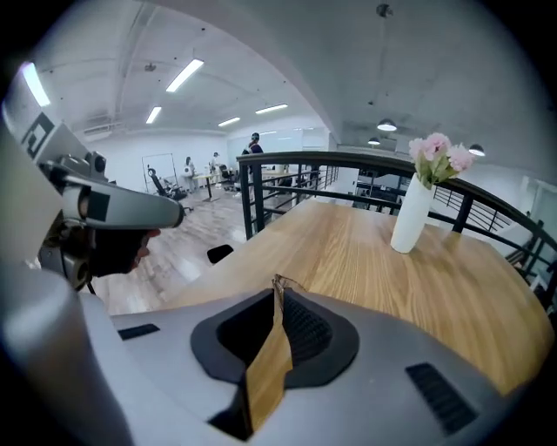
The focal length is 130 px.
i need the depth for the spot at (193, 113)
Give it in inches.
132.5 in

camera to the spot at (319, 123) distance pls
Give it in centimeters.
374.5 cm

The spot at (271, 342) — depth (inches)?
5.2 in

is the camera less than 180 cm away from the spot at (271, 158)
Yes

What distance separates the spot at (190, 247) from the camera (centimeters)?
150.9 cm

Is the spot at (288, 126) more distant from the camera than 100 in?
Yes

